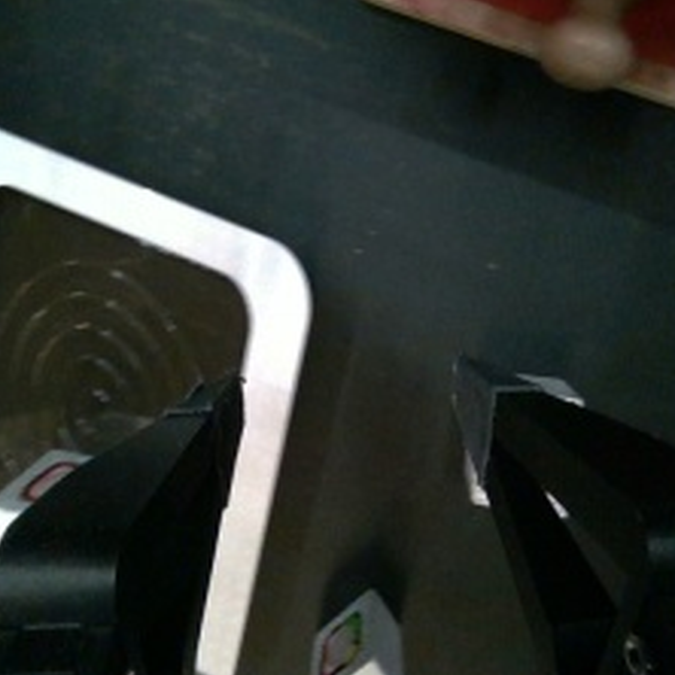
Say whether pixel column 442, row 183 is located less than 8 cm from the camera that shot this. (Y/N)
N
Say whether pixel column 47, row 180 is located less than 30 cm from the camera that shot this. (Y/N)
Y
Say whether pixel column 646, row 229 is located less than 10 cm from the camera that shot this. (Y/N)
N
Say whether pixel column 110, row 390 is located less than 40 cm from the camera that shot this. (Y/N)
Y
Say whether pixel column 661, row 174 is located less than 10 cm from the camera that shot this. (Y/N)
N
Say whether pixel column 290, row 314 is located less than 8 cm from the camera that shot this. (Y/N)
N
